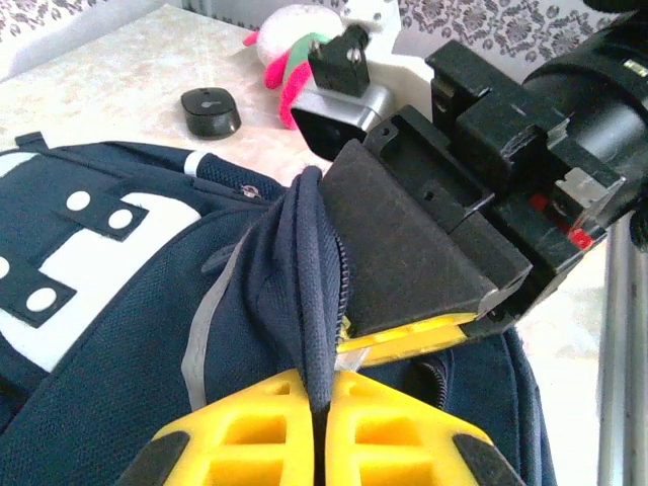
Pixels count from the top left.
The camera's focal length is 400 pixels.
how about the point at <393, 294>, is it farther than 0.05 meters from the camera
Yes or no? Yes
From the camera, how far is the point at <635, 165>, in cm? 11.7 centimeters or so.
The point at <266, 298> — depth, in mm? Roughly 113 millimeters from the viewpoint.
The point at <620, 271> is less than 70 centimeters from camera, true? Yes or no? Yes
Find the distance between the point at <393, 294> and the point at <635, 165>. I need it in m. Best guess: 0.086 meters.
